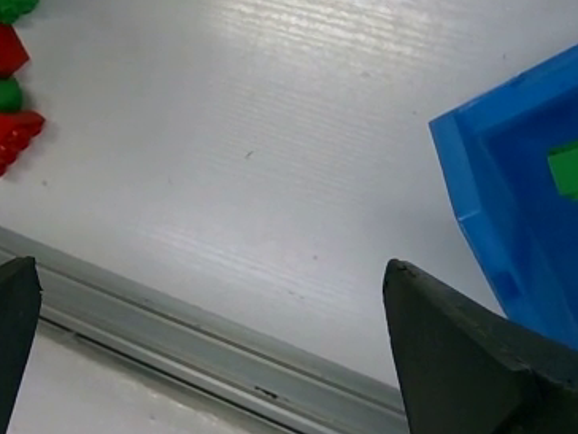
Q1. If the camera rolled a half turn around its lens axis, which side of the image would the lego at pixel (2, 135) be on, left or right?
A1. right

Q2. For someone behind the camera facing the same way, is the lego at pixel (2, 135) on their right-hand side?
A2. no

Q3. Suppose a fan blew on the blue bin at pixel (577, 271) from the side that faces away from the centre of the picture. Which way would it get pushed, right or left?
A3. left

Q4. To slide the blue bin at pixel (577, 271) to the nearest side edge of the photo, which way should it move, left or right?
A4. right

